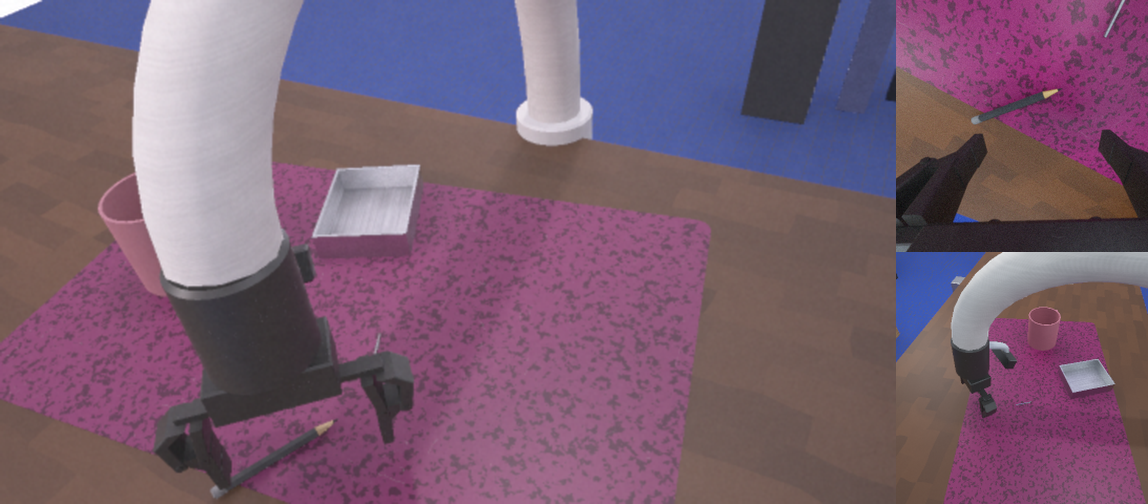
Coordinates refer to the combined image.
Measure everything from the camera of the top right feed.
### do i go right to grab the pencil?
No

### do i go right to grab the driver bit?
Yes

### From where this photo was taken, how far away is the pencil?
5in

### What up/down adjustment of the end effector, in its own frame, centers it on the pencil?
1in up

### Check the wrist cam and decide if the hand goes up or down to aim at the driver bit.
Up

